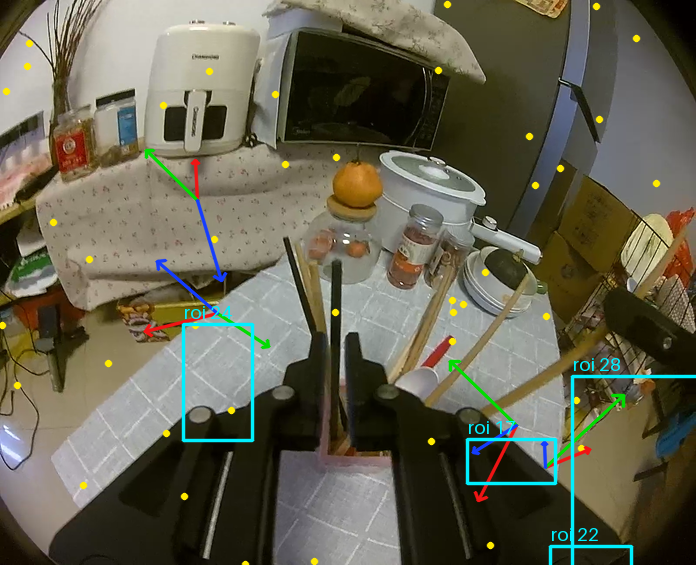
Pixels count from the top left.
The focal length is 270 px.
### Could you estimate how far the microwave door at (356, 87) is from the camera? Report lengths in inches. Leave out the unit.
18.4

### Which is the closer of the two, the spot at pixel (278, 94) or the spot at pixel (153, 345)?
spot at pixel (278, 94)

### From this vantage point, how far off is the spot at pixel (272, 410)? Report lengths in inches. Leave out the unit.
2.6

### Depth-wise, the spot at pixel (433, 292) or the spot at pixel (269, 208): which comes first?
spot at pixel (433, 292)

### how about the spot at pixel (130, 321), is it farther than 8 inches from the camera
yes

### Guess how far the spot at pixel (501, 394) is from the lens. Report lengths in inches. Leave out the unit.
12.9

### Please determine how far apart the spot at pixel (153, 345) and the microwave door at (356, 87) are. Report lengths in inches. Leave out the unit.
30.4

